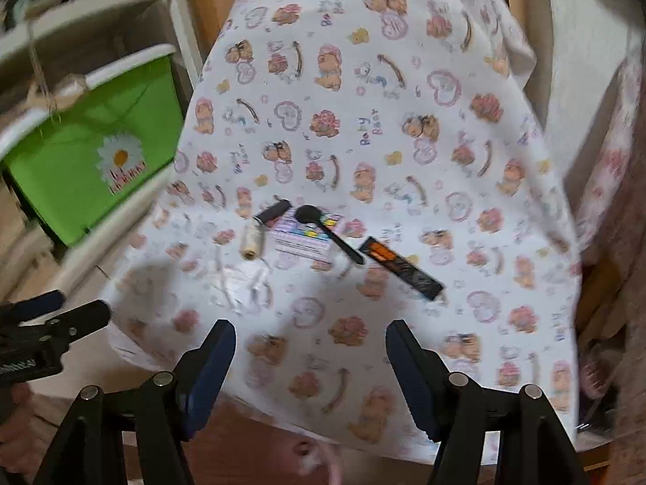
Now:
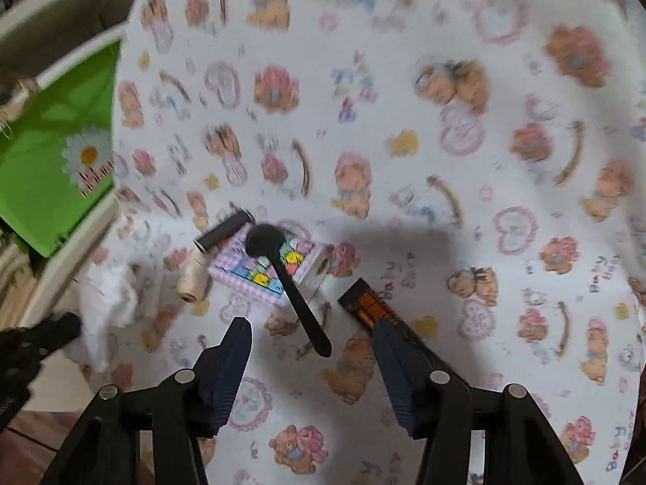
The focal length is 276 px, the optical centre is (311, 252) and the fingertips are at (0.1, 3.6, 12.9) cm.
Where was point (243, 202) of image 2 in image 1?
[286, 195]
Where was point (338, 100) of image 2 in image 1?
[361, 133]
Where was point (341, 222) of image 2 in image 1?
[355, 205]
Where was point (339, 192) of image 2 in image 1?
[355, 186]
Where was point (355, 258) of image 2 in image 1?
[363, 228]
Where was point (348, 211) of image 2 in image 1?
[360, 198]
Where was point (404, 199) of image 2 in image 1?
[393, 190]
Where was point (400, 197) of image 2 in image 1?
[391, 189]
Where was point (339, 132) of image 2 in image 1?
[359, 151]
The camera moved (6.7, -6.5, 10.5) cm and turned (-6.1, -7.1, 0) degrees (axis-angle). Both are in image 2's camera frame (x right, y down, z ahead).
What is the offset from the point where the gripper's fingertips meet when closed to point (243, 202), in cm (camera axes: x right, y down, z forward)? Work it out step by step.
Same point in image 1: (286, 195)
Lens distortion: small
Corrected for the turn = (286, 195) rotated by (6.1, 7.1, 0) degrees = (320, 164)
Shift in x = 320 - 243 = 77 px
Pixels from centre = 320 - 311 = 9 px
Depth = (focal length * move right - pixels from centre * move ahead) / shift = (276 * 6.7 - 9 * 10.5) / 77 = (1849.2 - 94.5) / 77 = 1754.7 / 77 = 22.8 cm
Right of the camera ~ -5.8 cm
Down from the camera ~ -4.2 cm
From the fingertips = (right, down, depth) - fingertips = (-5.8, -4.2, 22.8) - (0.1, 3.6, 12.9) = (-5.9, -7.8, 9.9) cm
Would the fingertips close on that exact spot? no
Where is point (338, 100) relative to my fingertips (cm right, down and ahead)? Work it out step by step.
Same point in image 1: (361, 133)
Lens distortion: too large to triangulate
Depth by eye ~ 13.4 cm
Right of the camera ~ 1.5 cm
Down from the camera ~ -8.3 cm
From the fingertips = (right, down, depth) - fingertips = (1.5, -8.3, 13.4) - (0.1, 3.6, 12.9) = (1.4, -11.9, 0.5) cm
Would the fingertips close on that exact spot? no
